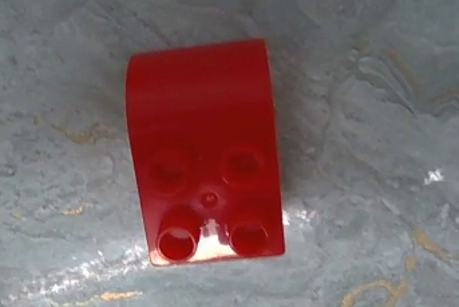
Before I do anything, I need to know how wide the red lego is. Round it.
3cm
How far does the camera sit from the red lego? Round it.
11cm
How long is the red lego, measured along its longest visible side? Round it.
5cm
